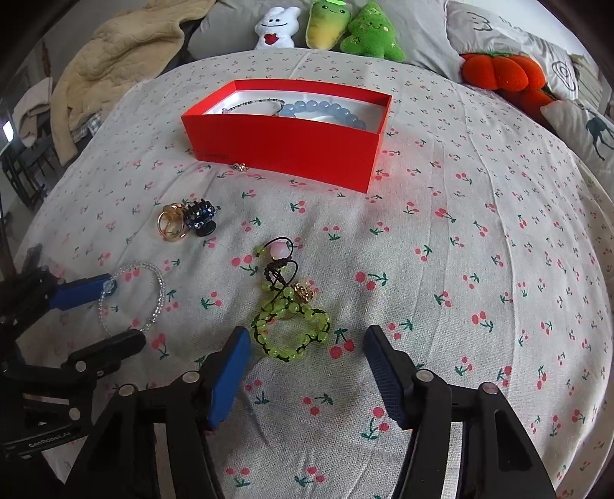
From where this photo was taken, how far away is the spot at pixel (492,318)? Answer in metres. About 0.117 metres from the camera.
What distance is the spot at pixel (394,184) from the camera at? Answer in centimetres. It's roughly 18.0 centimetres from the lens.
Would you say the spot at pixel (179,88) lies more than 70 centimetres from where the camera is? no
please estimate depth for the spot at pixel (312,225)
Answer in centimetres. About 15.5 centimetres.
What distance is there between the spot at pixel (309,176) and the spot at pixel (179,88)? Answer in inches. Close to 17.6 inches.
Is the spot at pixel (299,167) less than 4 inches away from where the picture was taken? no
